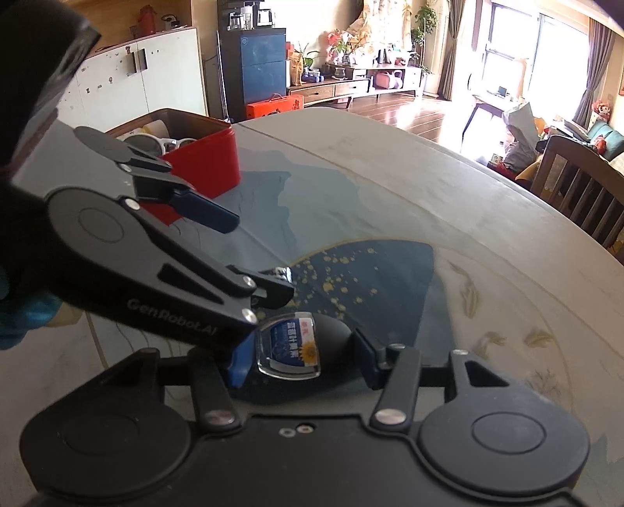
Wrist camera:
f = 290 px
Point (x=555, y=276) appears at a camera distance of 204 mm.
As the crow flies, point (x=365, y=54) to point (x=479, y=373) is 3604 mm.
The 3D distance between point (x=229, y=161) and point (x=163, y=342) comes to 179 mm.
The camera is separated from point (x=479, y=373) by 76 mm.
